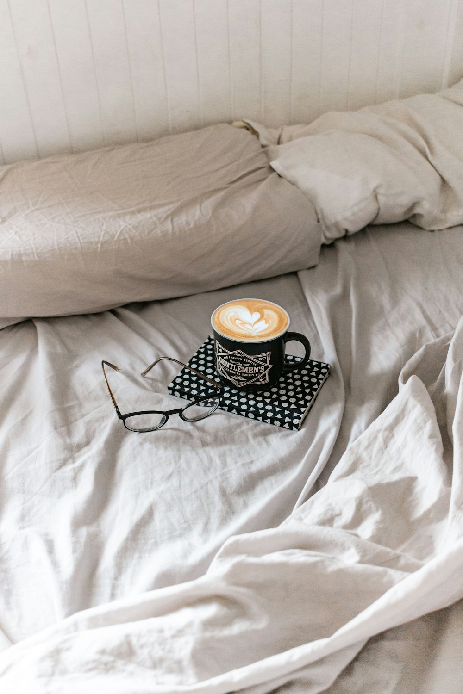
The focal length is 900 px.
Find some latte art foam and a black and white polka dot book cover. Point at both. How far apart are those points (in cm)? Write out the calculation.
Latte art foam: at (250, 320), depth ≈ 109.9 cm
Black and white polka dot book cover: at (262, 402), depth ≈ 106.9 cm
Gap in the image plane ≈ 9.9 cm
Depth gap = 109.9 - 106.9 = 3.0 cm
Straight-line distance = √(gap in the image plane² + depth gap²) = √(9.9² + 3.0²) = 10.3 cm
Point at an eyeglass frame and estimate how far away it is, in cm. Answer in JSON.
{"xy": [158, 411], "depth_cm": 106.7}
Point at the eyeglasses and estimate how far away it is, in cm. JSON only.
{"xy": [164, 415], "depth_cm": 105.7}
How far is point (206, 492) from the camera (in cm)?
97.3
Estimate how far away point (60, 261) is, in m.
1.216
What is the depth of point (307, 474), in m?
0.990
